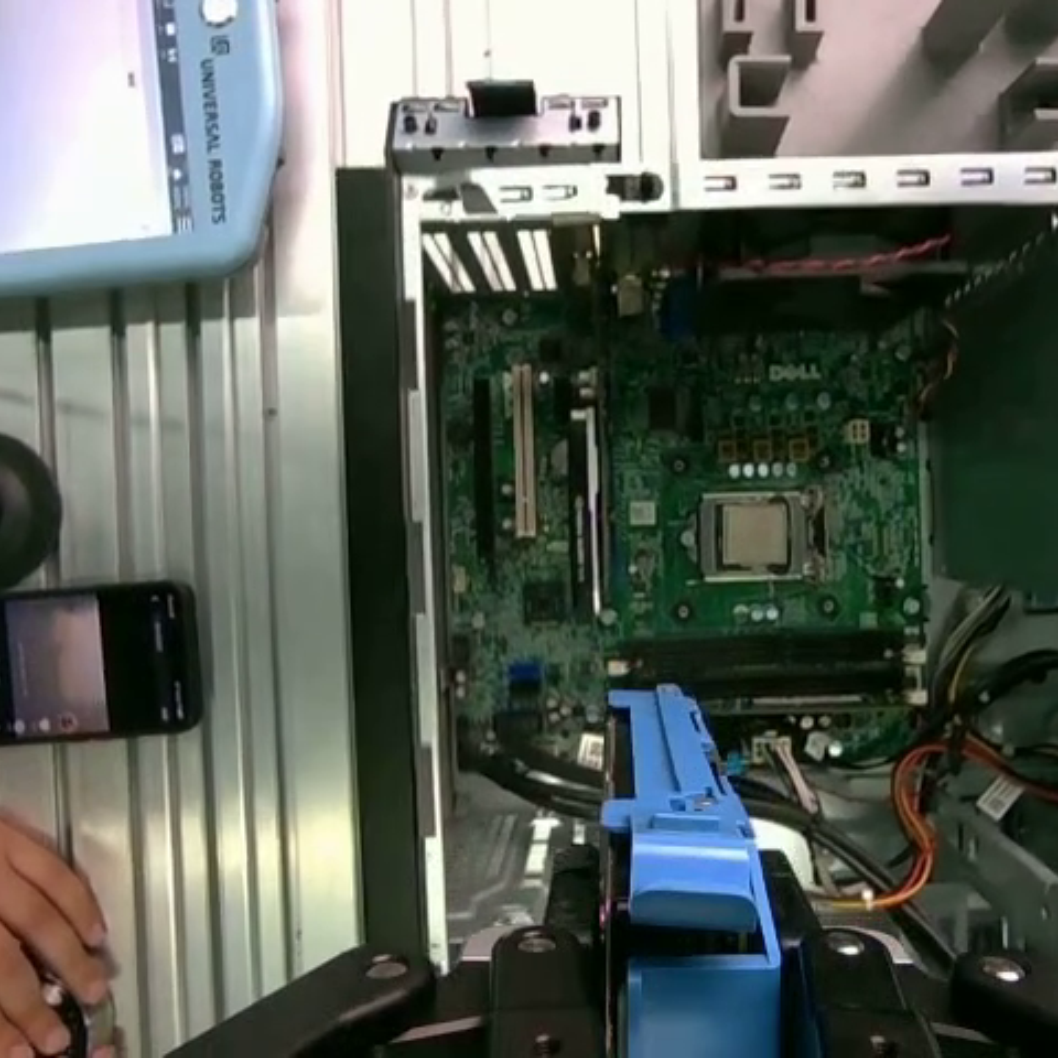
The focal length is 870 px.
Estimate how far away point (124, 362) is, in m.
0.458
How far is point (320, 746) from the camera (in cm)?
46.1
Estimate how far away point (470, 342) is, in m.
0.444
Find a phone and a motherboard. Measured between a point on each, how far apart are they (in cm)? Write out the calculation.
Phone: at (71, 662), depth ≈ 44.6 cm
Motherboard: at (682, 508), depth ≈ 44.7 cm
Gap in the image plane ≈ 32.5 cm
Depth gap = 44.7 - 44.6 = 0.1 cm
Total distance = sqrt(gap in the image plane^2 + depth gap^2) = sqrt(32.5^2 + 0.1^2) = 32.5 cm
